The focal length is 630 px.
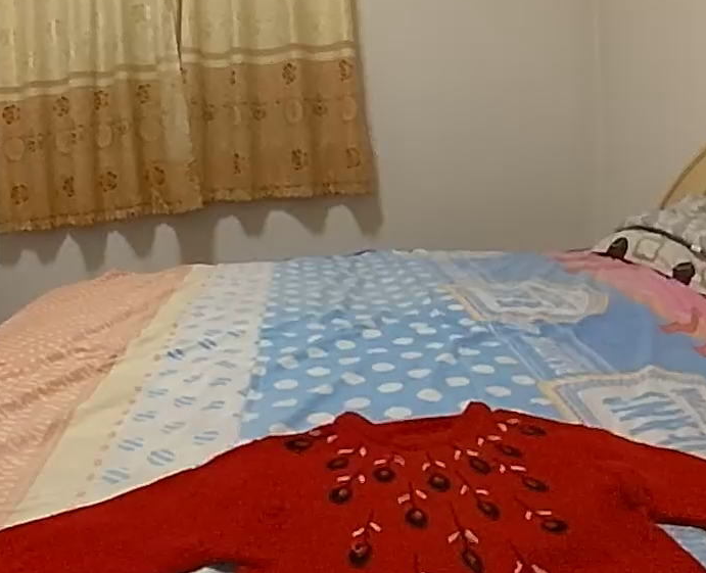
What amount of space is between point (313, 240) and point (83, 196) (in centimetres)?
89.6

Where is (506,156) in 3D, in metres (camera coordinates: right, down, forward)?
(0.595, -0.530, 2.377)

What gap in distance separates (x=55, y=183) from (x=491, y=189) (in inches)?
65.53

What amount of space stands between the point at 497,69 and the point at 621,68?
48.2 cm

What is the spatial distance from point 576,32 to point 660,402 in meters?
2.057

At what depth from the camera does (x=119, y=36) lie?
6.843ft

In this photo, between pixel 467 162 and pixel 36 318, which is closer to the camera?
pixel 36 318

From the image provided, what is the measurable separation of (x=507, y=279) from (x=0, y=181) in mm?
1914

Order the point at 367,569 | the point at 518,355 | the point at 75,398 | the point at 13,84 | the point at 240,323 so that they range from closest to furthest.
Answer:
1. the point at 367,569
2. the point at 75,398
3. the point at 518,355
4. the point at 240,323
5. the point at 13,84

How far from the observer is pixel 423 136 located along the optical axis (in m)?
2.342

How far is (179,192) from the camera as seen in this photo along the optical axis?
221.1 cm

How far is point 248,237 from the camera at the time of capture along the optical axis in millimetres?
2370

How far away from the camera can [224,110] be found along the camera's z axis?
86.80 inches

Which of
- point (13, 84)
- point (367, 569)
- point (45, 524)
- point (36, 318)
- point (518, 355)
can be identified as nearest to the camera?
point (367, 569)

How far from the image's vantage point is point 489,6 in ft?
7.356

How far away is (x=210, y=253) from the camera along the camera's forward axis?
2366mm

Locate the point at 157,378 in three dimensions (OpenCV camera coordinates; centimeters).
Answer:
(-26.6, 11.9, 81.4)

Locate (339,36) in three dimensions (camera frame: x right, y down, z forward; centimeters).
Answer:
(-3.8, -93.9, 218.3)

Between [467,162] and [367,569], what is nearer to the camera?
[367,569]

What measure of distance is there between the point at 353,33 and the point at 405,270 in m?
1.179

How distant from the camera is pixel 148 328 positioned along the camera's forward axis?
3.426ft

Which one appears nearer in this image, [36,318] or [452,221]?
[36,318]

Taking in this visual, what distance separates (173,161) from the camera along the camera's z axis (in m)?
2.188
